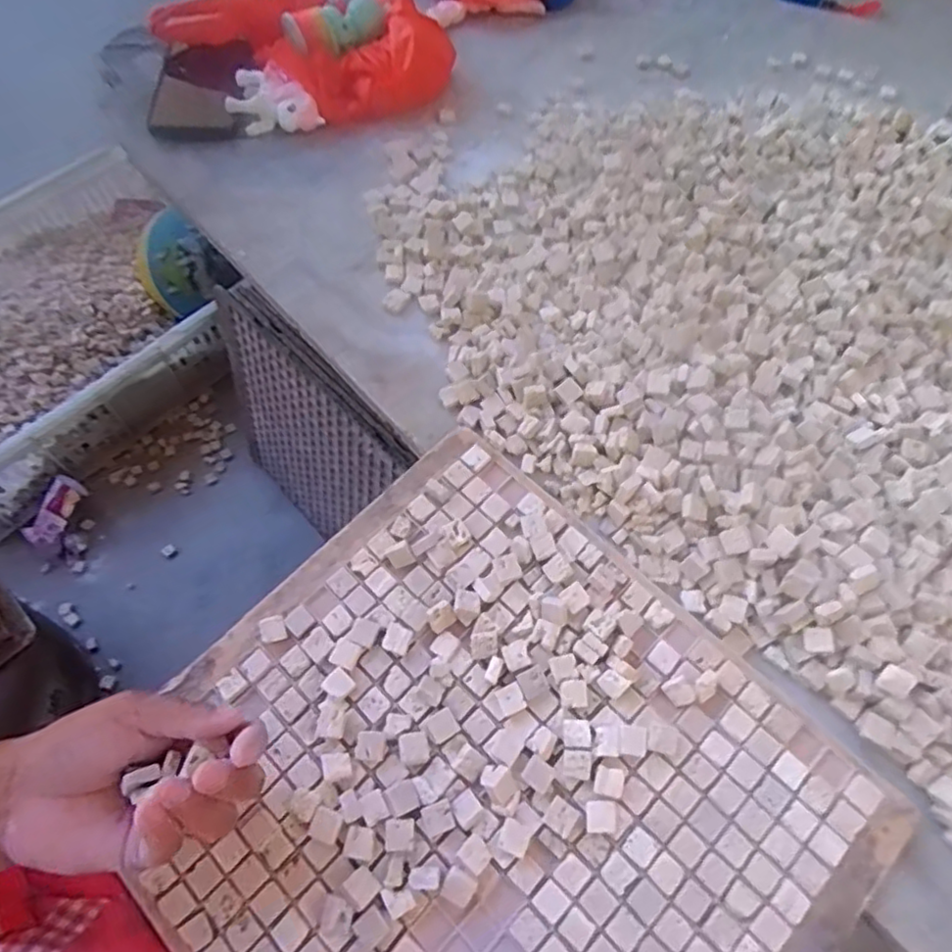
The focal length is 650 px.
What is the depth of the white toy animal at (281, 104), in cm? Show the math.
Edges: (224, 106), (317, 106)
Real size: about 8.6 cm
Apparent size = 317 - 224 = 93 px
Depth = focal length * real size / apparent size = 650 * 8.6 / 93 = 60.1 cm
